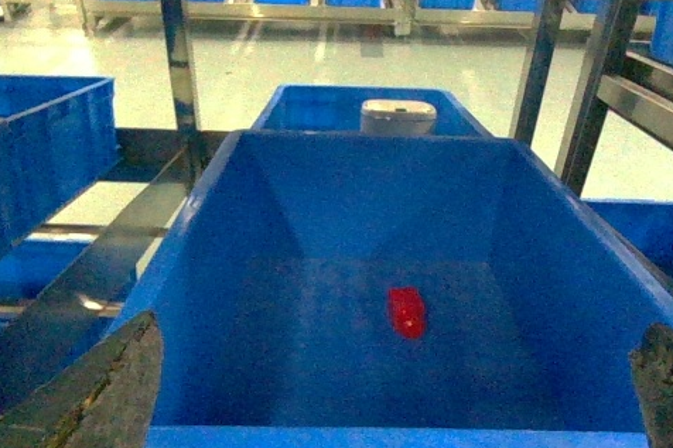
Set the gripper width for the red one-stud block: how wide is it? (Unit: inches)
Answer:
around 1.5 in
